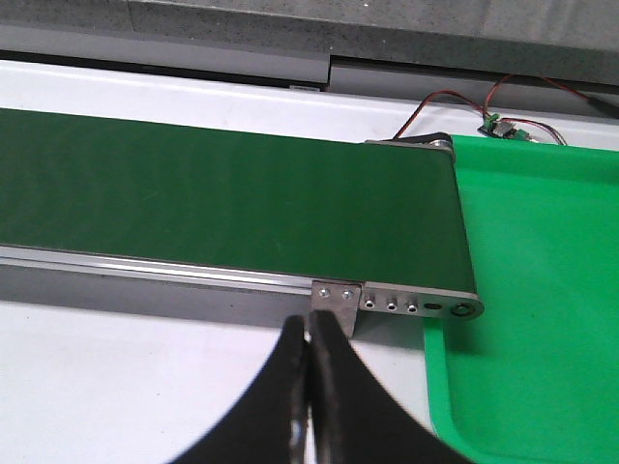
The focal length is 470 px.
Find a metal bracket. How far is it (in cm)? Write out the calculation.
Pixel: (338, 297)
Edge pixels: (312, 305), (356, 310)
Size in pixels = √((356 − 312)² + (310 − 305)²) = 44 px
Real size ≈ 3.1 cm
Depth = focal length × real size ÷ size in pixels = 470 × 3.1 ÷ 44 = 33.1 cm
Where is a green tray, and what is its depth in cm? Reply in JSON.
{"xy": [523, 377], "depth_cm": 33.6}
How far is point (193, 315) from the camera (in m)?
0.37
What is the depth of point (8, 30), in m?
0.52
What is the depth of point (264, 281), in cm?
31.6
